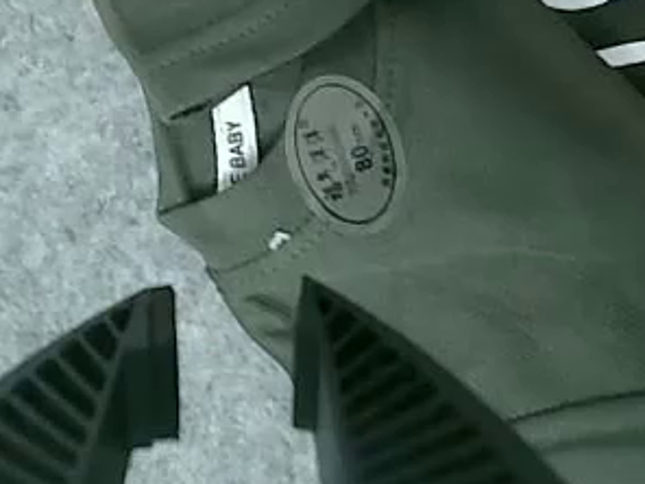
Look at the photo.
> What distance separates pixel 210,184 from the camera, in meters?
0.241 m, roughly.
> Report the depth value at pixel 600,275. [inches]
The camera is 8.9 in from pixel 600,275.
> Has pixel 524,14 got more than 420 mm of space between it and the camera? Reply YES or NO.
NO
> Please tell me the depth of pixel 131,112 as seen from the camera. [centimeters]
Looks like 24.5 cm.
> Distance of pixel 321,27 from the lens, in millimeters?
226 mm or so.
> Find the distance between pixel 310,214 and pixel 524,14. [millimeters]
I'd say 67 mm.
